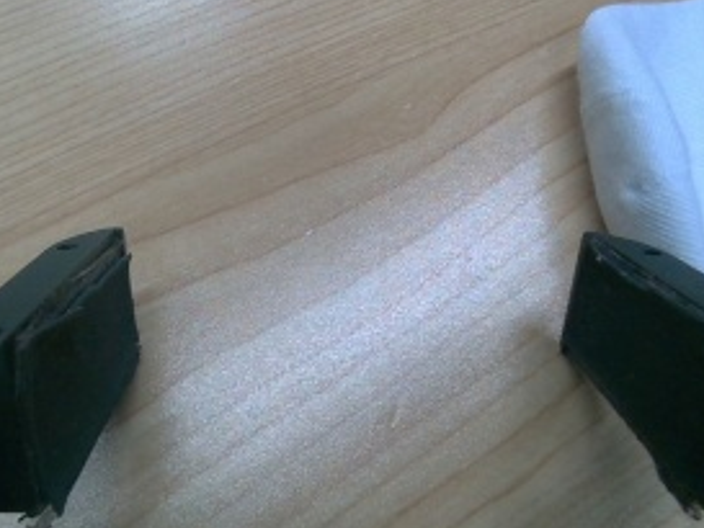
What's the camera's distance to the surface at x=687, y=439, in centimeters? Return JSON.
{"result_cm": 7.4}
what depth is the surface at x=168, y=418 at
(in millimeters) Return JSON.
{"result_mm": 96}
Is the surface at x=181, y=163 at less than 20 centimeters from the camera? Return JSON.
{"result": true}
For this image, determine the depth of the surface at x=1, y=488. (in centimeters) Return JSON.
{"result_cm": 6.5}
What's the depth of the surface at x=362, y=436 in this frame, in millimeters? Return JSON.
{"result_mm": 98}
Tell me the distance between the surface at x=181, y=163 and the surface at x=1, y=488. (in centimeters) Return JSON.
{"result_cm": 7.3}
